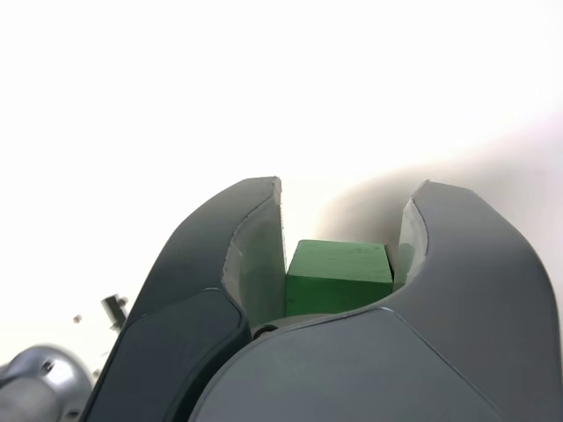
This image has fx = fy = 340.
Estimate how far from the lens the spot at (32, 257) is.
Depth: 36.3 centimetres.

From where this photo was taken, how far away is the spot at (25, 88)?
32.5 centimetres.

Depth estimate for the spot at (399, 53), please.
Its depth is about 25.8 centimetres.

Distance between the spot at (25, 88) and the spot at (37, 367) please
Just about 29.1 centimetres.

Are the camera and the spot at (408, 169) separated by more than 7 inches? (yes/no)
Yes

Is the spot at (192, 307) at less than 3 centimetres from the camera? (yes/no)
No

